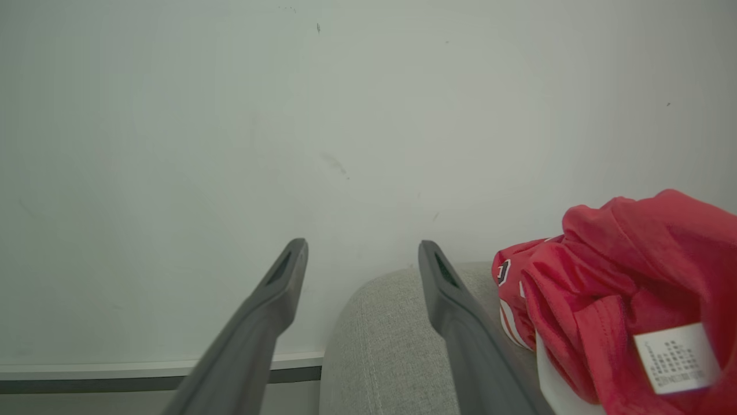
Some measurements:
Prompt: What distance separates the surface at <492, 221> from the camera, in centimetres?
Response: Looks like 47.2 centimetres.

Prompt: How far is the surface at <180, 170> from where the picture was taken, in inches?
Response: Around 14.7 inches.

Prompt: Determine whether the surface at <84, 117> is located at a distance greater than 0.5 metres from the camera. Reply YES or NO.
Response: NO

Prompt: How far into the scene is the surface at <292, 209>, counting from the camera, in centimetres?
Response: 41.6 centimetres or so.

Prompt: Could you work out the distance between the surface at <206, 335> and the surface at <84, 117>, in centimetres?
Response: The distance is about 36.6 centimetres.

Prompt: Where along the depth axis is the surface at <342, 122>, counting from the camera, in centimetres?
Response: It's about 38.5 centimetres away.

